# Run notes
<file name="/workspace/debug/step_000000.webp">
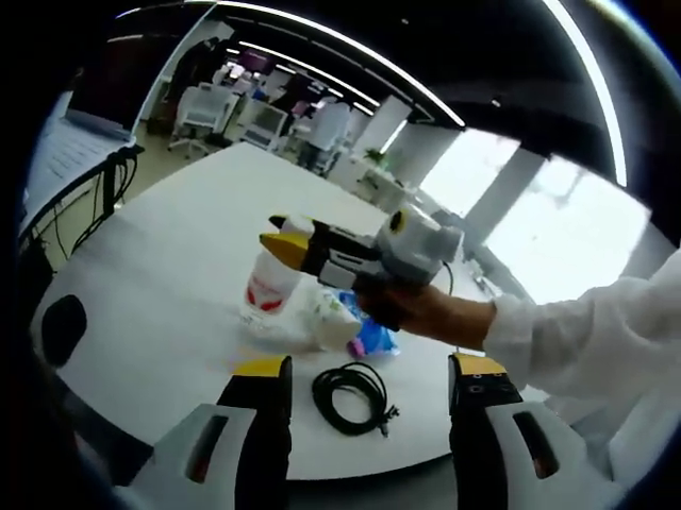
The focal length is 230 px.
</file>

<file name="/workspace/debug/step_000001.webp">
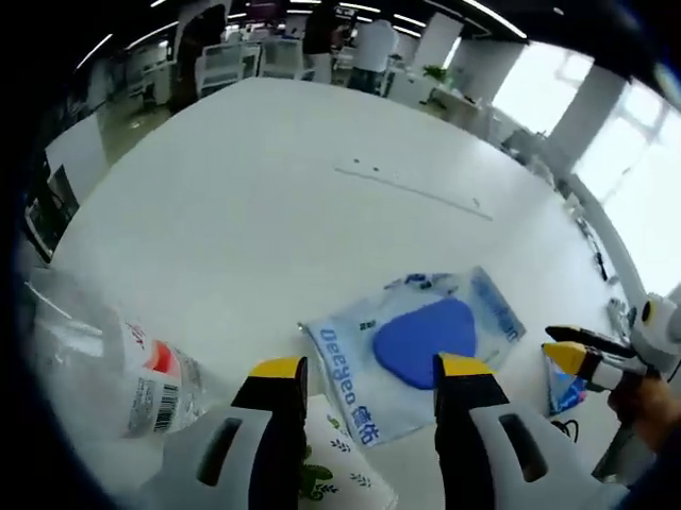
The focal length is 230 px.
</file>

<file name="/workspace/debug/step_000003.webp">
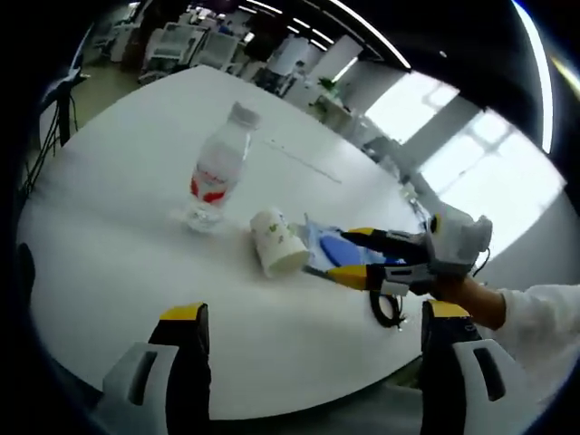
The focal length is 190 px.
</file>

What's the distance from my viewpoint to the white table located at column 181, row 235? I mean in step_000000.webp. 0.307 metres
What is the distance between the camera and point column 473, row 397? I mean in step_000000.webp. 0.065 metres
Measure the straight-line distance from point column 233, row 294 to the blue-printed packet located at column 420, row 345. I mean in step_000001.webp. 0.164 metres
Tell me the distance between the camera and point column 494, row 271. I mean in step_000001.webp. 0.279 metres
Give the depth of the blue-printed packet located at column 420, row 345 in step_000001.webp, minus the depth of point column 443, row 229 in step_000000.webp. -0.033 metres
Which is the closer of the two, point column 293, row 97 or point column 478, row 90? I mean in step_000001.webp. point column 293, row 97
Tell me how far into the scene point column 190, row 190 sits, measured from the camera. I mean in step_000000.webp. 0.403 metres
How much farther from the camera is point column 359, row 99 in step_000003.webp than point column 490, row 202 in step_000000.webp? 1.381 metres
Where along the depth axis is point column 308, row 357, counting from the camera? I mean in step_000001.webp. 0.158 metres
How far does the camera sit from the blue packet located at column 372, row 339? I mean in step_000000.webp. 0.381 metres
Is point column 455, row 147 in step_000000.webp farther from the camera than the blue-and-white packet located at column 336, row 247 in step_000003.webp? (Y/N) Y
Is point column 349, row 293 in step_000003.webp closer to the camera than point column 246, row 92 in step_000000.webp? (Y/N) Y
